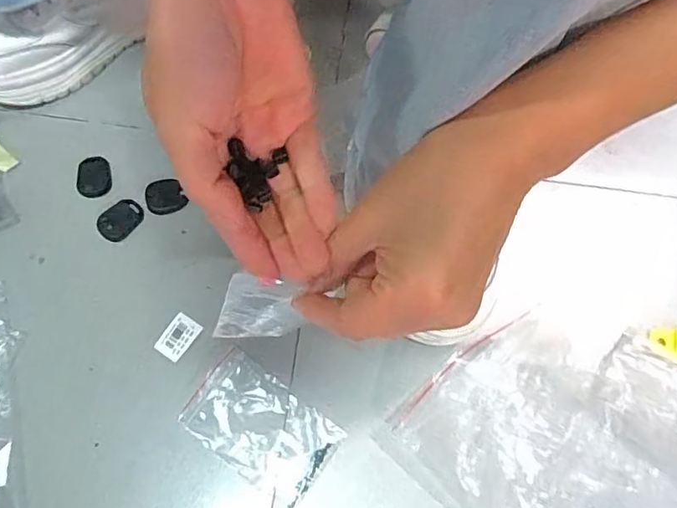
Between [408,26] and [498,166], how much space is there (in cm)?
8.8

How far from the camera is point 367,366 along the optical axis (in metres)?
0.419

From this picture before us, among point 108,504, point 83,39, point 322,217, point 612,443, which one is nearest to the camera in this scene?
point 322,217

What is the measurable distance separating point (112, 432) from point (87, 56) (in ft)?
1.080

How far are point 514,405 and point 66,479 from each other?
0.323m

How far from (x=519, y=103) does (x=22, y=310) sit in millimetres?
385

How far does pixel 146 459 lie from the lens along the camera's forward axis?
37.9 cm

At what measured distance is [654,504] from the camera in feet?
1.296

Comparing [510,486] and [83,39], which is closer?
[510,486]

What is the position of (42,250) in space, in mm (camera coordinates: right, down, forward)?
(-248, -3, 423)

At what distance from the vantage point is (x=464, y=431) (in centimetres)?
40.6

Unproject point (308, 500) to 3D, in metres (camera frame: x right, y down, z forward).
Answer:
(-0.023, 0.169, 0.381)

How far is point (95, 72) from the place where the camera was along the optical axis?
48.3cm

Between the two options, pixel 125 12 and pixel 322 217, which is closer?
pixel 322 217

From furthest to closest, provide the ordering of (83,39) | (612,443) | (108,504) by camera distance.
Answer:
(83,39) → (612,443) → (108,504)

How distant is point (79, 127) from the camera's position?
47.0cm

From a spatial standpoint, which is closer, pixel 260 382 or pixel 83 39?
pixel 260 382

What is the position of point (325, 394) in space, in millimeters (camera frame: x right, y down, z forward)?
(-12, 103, 408)

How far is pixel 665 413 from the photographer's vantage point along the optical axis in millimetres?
417

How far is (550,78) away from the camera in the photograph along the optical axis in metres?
0.212

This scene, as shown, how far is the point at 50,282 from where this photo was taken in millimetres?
417

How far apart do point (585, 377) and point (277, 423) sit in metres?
0.226

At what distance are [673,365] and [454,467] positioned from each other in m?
0.178
